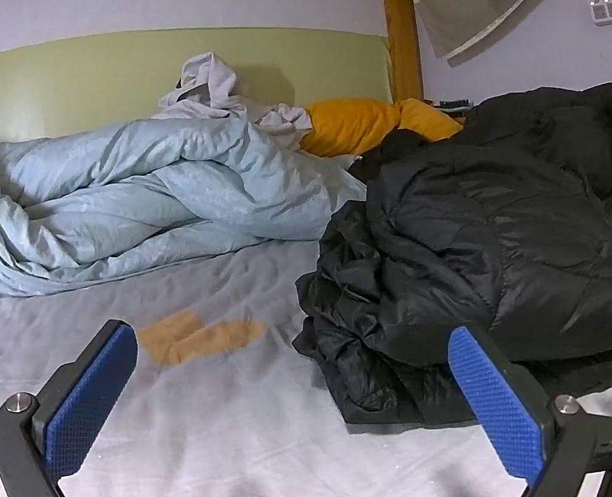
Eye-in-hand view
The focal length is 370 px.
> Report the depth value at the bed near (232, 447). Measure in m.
Around 0.219 m
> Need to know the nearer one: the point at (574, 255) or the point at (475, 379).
The point at (475, 379)
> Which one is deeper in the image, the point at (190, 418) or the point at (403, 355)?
The point at (190, 418)
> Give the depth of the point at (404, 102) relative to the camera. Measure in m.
Around 0.992 m
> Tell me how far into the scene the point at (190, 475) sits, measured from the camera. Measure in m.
Around 0.191 m
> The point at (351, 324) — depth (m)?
Around 0.220 m
